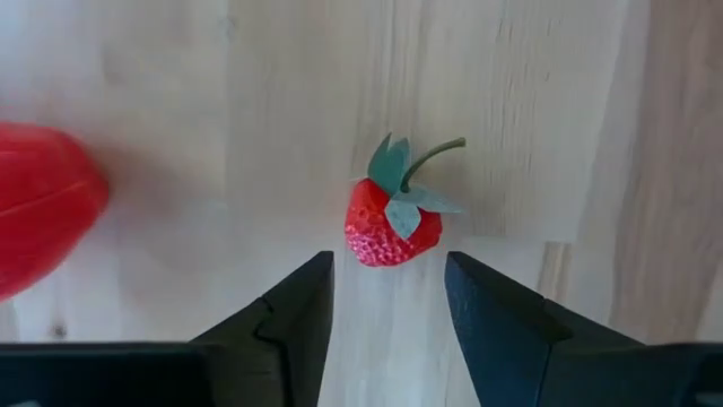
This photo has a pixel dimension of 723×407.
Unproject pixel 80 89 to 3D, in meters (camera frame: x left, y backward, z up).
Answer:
(0.104, -0.133, 0.043)

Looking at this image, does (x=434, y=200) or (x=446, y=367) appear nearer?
(x=434, y=200)

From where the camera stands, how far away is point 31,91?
0.437 ft

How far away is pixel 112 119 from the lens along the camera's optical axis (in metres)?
0.135

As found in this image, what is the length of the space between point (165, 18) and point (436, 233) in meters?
0.120

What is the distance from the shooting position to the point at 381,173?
0.127 m

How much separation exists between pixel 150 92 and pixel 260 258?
0.074m

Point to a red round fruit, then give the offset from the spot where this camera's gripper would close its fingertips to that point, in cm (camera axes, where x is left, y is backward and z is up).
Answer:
(46,209), offset (11.3, -0.8, 1.8)

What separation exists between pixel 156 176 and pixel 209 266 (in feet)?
0.132

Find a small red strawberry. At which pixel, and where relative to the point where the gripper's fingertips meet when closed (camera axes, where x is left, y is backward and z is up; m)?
(393, 221), offset (0.001, -0.006, 0.015)

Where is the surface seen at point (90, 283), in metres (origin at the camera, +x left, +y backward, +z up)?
(0.112, -0.149, -0.031)

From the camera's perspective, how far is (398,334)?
153mm

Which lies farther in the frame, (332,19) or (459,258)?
(332,19)

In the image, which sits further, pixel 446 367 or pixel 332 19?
pixel 446 367

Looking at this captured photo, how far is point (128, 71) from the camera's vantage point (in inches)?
5.17

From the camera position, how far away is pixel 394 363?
0.510 feet

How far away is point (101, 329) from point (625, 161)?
221 millimetres

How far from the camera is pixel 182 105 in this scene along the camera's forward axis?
0.134 m

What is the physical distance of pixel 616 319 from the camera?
0.148m
